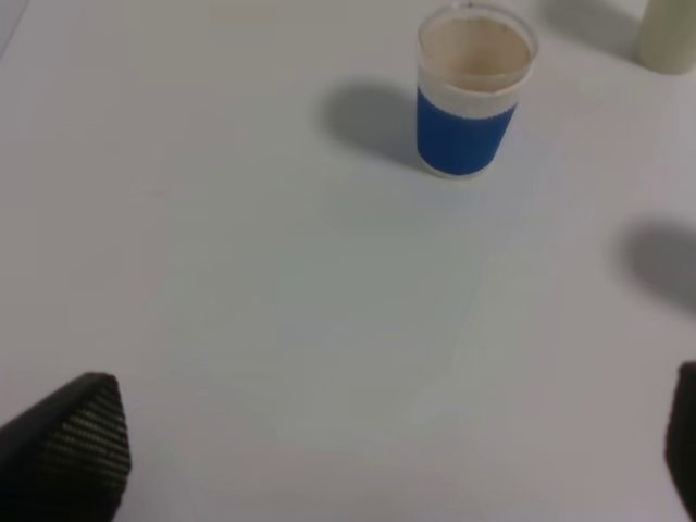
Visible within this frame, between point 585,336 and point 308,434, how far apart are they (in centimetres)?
15.9

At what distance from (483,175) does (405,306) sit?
114mm

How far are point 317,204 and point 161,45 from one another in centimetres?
19.2

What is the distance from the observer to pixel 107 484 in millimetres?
85

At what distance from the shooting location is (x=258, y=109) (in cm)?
45.6

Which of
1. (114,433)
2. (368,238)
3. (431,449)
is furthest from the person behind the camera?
(368,238)

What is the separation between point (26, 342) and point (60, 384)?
3.3 centimetres

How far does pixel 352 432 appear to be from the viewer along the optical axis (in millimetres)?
323

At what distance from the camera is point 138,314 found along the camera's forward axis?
359mm

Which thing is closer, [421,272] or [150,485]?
[150,485]

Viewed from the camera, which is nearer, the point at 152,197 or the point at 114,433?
the point at 114,433

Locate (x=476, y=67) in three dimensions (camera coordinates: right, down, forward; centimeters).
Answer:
(7.0, -11.3, 38.0)

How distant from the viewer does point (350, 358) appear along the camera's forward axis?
1.139ft

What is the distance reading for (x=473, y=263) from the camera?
0.388 meters

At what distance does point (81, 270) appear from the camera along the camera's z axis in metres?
0.375

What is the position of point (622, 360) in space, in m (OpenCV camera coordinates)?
(0.142, 0.051, 0.352)

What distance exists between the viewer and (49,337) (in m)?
0.348

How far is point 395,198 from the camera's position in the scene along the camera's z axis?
415 millimetres

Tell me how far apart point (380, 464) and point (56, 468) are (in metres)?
0.239

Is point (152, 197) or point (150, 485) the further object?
point (152, 197)

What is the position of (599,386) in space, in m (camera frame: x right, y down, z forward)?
(0.126, 0.063, 0.342)

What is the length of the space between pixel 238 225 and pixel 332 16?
21.4 centimetres

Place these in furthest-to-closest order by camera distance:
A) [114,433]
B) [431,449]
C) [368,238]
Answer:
[368,238] → [431,449] → [114,433]
